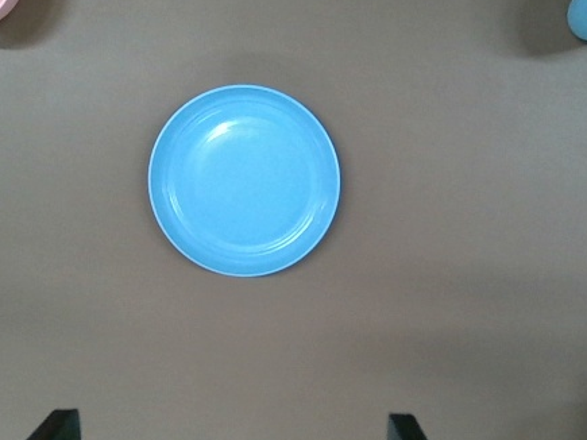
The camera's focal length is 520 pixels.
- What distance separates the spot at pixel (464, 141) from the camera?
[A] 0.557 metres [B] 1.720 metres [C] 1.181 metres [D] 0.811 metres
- A
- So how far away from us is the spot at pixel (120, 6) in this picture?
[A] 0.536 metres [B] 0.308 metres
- A
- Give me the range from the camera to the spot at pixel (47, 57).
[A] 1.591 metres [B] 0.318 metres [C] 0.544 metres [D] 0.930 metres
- C
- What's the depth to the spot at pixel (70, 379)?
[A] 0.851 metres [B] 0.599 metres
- B
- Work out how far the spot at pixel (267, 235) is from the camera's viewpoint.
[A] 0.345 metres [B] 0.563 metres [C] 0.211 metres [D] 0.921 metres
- B
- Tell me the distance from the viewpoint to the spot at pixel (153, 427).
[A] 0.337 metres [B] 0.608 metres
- B
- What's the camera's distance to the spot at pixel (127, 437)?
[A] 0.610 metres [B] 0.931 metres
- A
